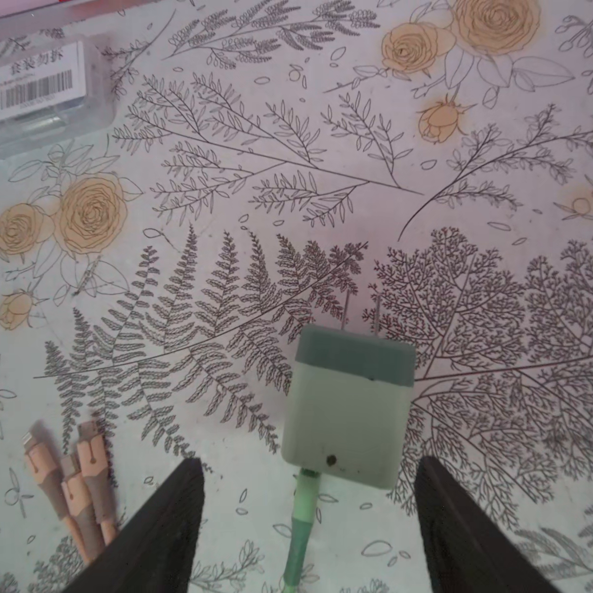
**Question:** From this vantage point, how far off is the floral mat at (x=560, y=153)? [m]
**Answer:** 0.143 m

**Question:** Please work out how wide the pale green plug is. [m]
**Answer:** 0.041 m

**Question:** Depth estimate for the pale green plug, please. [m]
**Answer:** 0.113 m

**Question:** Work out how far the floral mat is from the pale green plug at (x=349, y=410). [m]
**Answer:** 0.136 m

